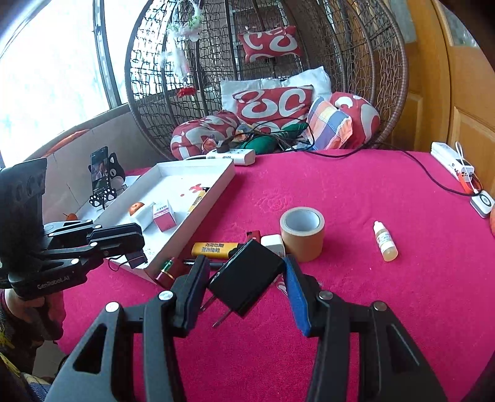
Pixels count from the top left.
Query: Checking: how far is the tape roll located at (301, 224) from my camera right now?
Result: 9 in
Query: If you measured the tape roll located at (301, 224) with a tape, what would you get along its longest side?
Result: 3 in
Query: Depth reading at the red-and-white box located at (164, 216)?
Result: 12 in
Query: How far is the black plug adapter located at (239, 284) located from the small dropper bottle located at (384, 239)?
Result: 8 in
